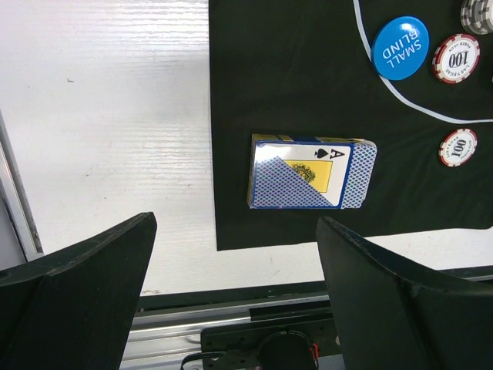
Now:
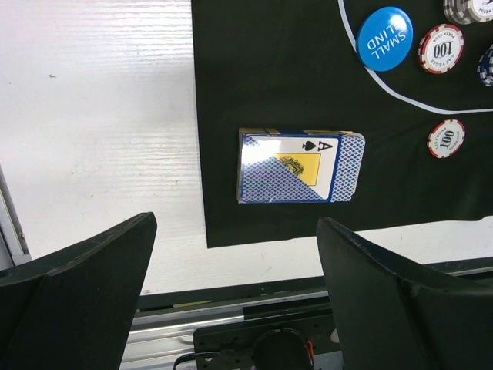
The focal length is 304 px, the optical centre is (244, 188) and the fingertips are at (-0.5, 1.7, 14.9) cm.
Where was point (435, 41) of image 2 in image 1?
[451, 50]
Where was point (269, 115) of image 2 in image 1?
[283, 121]
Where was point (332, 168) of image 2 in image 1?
[343, 175]
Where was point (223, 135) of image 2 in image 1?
[237, 139]
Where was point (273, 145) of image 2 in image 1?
[285, 152]
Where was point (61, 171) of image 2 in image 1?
[76, 173]
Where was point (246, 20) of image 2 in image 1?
[263, 27]
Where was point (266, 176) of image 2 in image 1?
[277, 182]
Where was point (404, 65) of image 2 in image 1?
[418, 74]
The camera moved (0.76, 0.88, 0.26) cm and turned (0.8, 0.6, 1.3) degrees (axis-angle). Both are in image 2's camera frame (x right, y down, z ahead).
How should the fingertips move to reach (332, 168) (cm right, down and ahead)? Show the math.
Same point in image 1: (343, 175)
Lens distortion: small
With the camera's turn undone = (343, 175) rotated by (-0.8, -0.6, -1.3) degrees = (339, 177)
Parallax in y = 177 − 168 = 9 px, too small to triangulate
Estimated depth ≈ 27.8 cm
Right of the camera = (x − centre x) × depth ÷ focal length = (332 − 244) × 27.8 ÷ 304 = 8.0 cm
Down from the camera = (y − centre y) × depth ÷ focal length = (168 − 188) × 27.8 ÷ 304 = -1.8 cm
From the fingertips = (right, down, depth) − fingertips = (8.0, -1.8, 27.8) − (-0.5, 1.7, 14.9) = (8.5, -3.5, 12.9) cm
Between the fingers? no
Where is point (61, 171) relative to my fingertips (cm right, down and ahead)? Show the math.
Same point in image 1: (76, 173)
Lens distortion: small
With the camera's turn undone = (76, 173) rotated by (-0.8, -0.6, -1.3) degrees = (72, 181)
Parallax in x = 72 − 61 = 11 px
Pixels from centre = 72 − 244 = -172 px
Depth = (focal length × move right − pixels from centre × move ahead) ÷ parallax = (304 × 0.76 − (-172) × 0.26) ÷ 11 = (231.04 − (-44.72)) ÷ 11 = 275.76 ÷ 11 = 25.1 cm
Right of the camera ≈ -15.4 cm
Down from the camera ≈ -1.4 cm
From the fingertips = (right, down, depth) − fingertips = (-15.4, -1.4, 25.1) − (-0.5, 1.7, 14.9) = (-14.9, -3.1, 10.2) cm
Between the fingers? no
